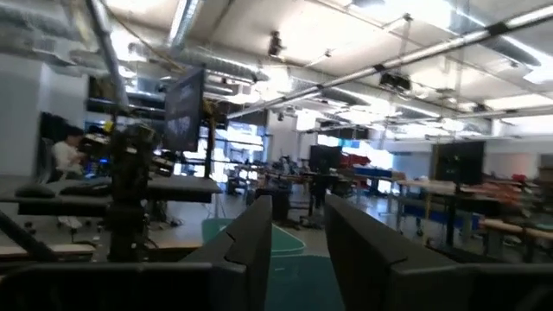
Question: How far is point (278, 267) from where the picture was taken?
Answer: approx. 0.52 metres

Question: Range to point (226, 76)?
Answer: approx. 4.59 metres

Question: Camera distance of point (383, 85)?
Answer: approx. 4.84 metres

Question: the depth at point (228, 66)?
Answer: approx. 4.36 metres

Question: For this image, determine the depth of point (339, 120).
Answer: approx. 5.26 metres

